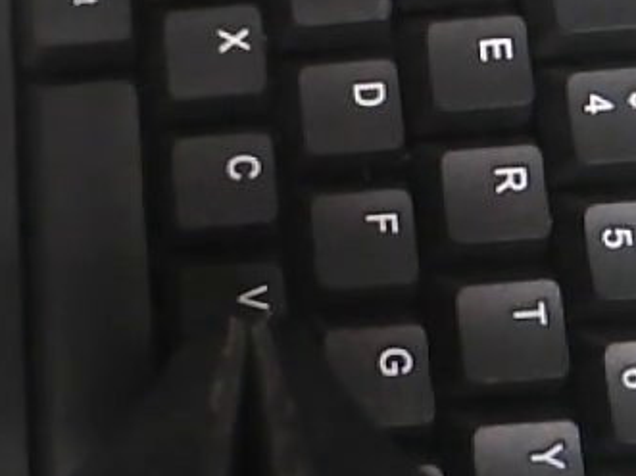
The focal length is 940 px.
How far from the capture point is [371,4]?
5.46 inches

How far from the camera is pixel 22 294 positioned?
0.444 feet

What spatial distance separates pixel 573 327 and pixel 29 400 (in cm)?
7.8

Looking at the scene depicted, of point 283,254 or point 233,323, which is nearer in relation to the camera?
point 233,323

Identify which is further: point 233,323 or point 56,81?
point 56,81

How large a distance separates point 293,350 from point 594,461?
5.4 cm

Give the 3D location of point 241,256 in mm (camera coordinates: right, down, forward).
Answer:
(-11, 3, 135)

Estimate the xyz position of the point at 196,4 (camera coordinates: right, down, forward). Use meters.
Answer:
(-0.018, -0.035, 0.138)

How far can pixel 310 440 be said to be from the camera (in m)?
0.085

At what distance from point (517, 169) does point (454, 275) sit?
1.8 centimetres

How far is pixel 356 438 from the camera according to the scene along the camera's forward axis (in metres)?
0.086

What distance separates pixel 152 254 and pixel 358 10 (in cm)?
4.7

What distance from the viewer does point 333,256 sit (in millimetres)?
135

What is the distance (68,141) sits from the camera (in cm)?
13.5

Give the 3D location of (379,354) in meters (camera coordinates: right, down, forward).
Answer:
(0.008, 0.016, 0.134)

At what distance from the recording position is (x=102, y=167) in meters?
0.134

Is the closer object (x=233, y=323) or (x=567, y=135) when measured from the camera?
(x=233, y=323)

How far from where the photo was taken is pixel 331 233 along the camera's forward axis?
13.5 centimetres

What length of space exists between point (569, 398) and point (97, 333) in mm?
66

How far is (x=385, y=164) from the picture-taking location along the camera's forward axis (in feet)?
0.451
